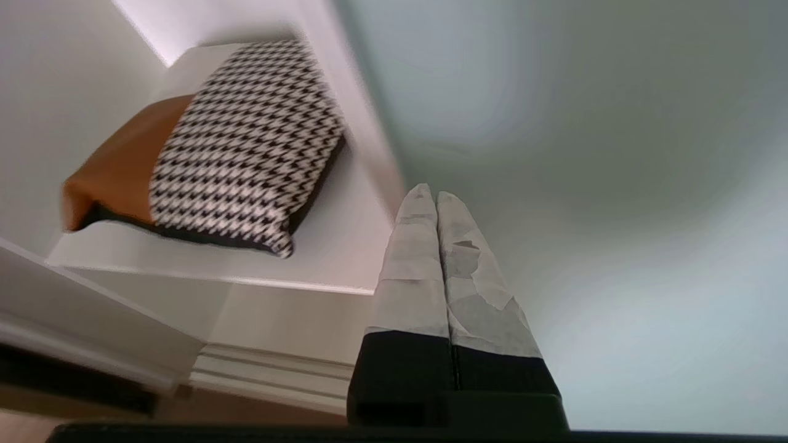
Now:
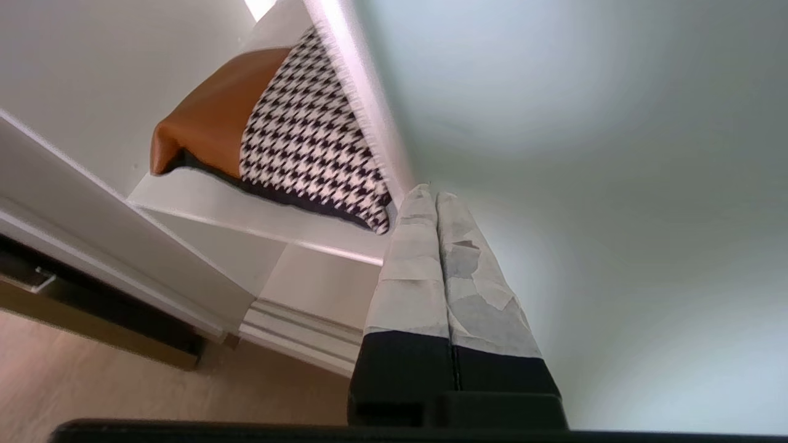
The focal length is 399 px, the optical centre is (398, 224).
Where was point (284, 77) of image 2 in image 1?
[188, 123]
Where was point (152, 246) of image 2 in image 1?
[81, 305]
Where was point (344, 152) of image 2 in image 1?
[246, 187]
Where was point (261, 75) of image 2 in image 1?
[167, 123]
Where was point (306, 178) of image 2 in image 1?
[215, 215]
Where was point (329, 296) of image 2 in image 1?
[278, 330]
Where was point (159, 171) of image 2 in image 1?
[73, 227]
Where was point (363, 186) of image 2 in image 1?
[266, 215]
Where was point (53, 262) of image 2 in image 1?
out of view
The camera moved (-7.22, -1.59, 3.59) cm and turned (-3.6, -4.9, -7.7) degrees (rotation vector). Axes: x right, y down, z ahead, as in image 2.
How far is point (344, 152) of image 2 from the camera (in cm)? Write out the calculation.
Same point in image 1: (246, 187)
Lens distortion: small
Corrected for the turn = (246, 187) rotated by (3.6, 4.9, 7.7) degrees = (290, 145)
Shift in x = 290 - 344 = -54 px
Pixels from centre = 290 - 398 = -108 px
Depth = (focal length · move right - pixels from centre · move ahead) / shift = (399 · (-7.22) - (-108) · 3.59) / (-54) = (-2880.78 - (-387.72)) / (-54) = -2493.06 / (-54) = 46.2 cm
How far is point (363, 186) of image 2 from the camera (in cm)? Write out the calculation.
Same point in image 1: (266, 215)
Lens distortion: small
Corrected for the turn = (266, 215) rotated by (3.6, 4.9, 7.7) degrees = (306, 175)
Shift in x = 306 - 363 = -57 px
Pixels from centre = 306 - 398 = -92 px
Depth = (focal length · move right - pixels from centre · move ahead) / shift = (399 · (-7.22) - (-92) · 3.59) / (-57) = (-2880.78 - (-330.28)) / (-57) = -2550.5 / (-57) = 44.7 cm
